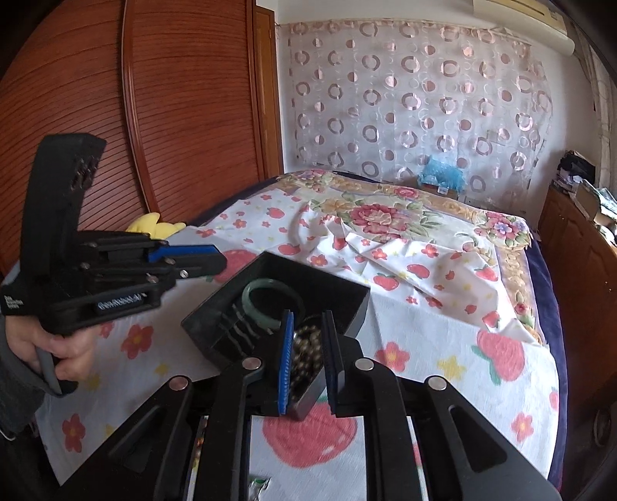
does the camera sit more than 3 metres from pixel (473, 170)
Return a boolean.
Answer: False
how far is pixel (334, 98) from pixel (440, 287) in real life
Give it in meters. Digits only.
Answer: 1.805
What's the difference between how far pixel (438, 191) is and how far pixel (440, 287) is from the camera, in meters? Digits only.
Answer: 0.880
